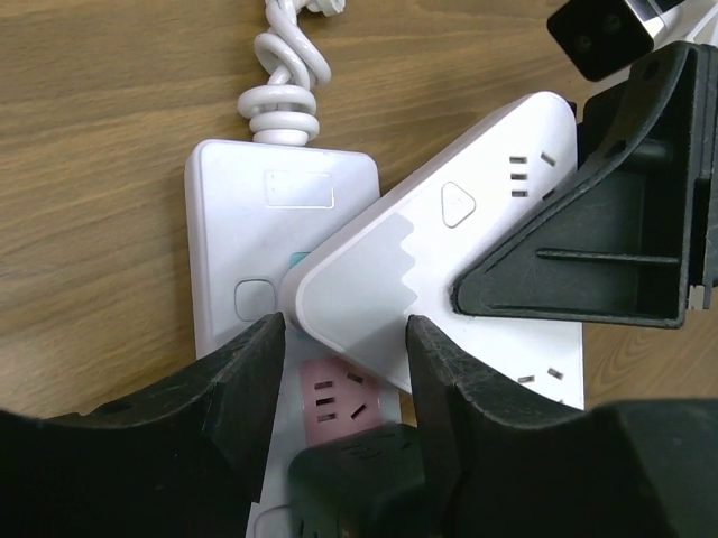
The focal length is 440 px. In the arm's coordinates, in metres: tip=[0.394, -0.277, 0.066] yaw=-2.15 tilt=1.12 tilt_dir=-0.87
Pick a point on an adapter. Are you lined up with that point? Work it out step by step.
Adapter: pixel (389, 268)
Where the gripper would land if lowered vertically: (345, 323)
Error right in the picture ≈ 0.014 m
Error up in the picture ≈ 0.019 m
Picture right, in the arm's axes = (cos(yaw), sin(yaw)) = (cos(-2.15), sin(-2.15)) = (-0.547, -0.837)
Picture up, in the arm's axes = (-sin(yaw), cos(yaw)) = (0.837, -0.547)
Move = error right * picture right + error up * picture up = 0.014 * (-0.547, -0.837) + 0.019 * (0.837, -0.547) = (0.008, -0.022) m
New position = tip + move = (0.394, -0.277) + (0.008, -0.022) = (0.402, -0.299) m
Length of the move = sqrt(0.008^2 + (-0.022)^2) = 0.023 m
Lined up (within 0.02 m)? 0.023 >= 0.02, so no
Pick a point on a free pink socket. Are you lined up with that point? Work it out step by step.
Free pink socket: pixel (340, 395)
Where the gripper would land if lowered vertically: (345, 323)
Error right in the picture ≈ 0.009 m
Error up in the picture ≈ -0.026 m
Picture right, in the arm's axes = (cos(yaw), sin(yaw)) = (cos(-2.15), sin(-2.15)) = (-0.547, -0.837)
Picture up, in the arm's axes = (-sin(yaw), cos(yaw)) = (0.837, -0.547)
Move = error right * picture right + error up * picture up = 0.009 * (-0.547, -0.837) + (-0.026) * (0.837, -0.547) = (-0.027, 0.007) m
New position = tip + move = (0.394, -0.277) + (-0.027, 0.007) = (0.367, -0.270) m
Length of the move = sqrt((-0.027)^2 + 0.007^2) = 0.028 m
Lined up (within 0.02 m)? 0.028 >= 0.02, so no
